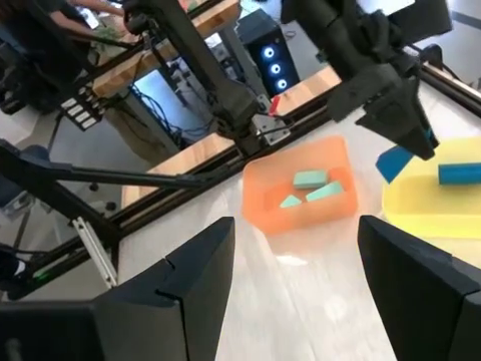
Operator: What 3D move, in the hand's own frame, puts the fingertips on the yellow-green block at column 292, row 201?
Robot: 19 mm right, 172 mm down, 406 mm forward
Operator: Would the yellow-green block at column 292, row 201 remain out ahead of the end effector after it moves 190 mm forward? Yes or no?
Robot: yes
